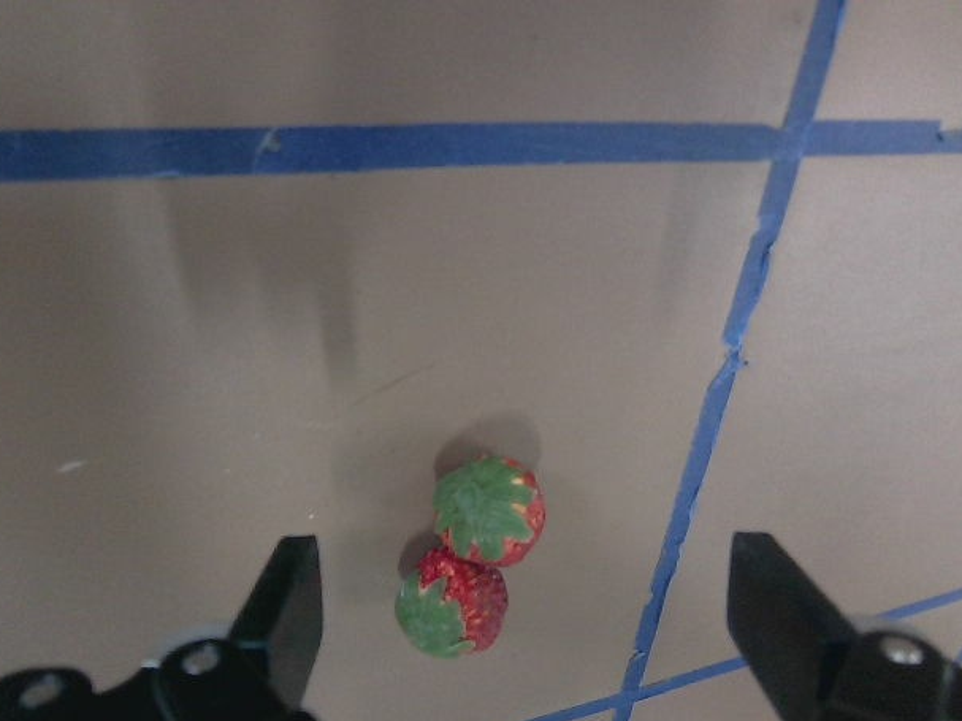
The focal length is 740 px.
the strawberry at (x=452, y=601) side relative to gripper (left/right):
left
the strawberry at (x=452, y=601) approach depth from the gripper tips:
1.8 in
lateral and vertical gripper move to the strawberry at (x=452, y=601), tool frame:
left: 0.7 in, down: 1.4 in
